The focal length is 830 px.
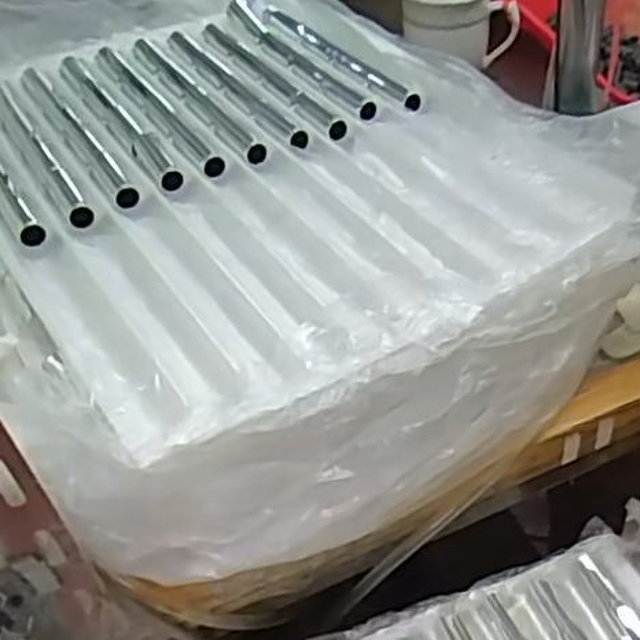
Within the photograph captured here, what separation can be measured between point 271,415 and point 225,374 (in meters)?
0.038

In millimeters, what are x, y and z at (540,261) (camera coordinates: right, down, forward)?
(115, -30, 429)

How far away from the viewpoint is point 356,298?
1.374 feet

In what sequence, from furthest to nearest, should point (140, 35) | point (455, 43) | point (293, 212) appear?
point (455, 43)
point (140, 35)
point (293, 212)

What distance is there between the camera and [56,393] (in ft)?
1.234

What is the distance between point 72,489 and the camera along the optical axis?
1.205 feet

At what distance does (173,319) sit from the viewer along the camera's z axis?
1.439ft

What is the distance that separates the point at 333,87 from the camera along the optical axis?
62.1 cm

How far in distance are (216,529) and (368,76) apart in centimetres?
37.6

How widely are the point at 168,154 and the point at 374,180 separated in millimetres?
141

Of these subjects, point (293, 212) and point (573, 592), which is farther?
point (293, 212)

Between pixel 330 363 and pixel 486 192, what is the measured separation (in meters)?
0.161

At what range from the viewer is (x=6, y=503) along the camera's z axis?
33.9 cm

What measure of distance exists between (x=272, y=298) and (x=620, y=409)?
212mm

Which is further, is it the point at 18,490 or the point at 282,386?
the point at 282,386

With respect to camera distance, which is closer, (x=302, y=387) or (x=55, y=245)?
(x=302, y=387)

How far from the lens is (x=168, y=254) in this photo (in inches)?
19.23

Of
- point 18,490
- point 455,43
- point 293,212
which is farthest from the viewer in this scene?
point 455,43

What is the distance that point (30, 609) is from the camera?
385mm

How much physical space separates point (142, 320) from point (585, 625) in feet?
0.972

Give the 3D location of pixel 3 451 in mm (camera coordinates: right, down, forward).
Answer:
(-119, 50, 321)

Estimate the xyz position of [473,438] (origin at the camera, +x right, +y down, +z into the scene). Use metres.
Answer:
(0.078, 0.060, 0.413)

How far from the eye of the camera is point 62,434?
0.363 metres
